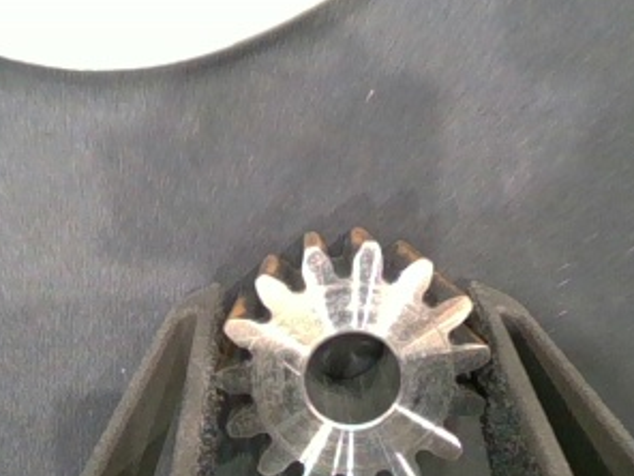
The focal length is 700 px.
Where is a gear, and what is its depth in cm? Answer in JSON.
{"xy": [350, 369], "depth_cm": 11.4}
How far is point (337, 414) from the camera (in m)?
0.110
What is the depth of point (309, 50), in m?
0.121
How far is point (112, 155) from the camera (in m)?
0.127
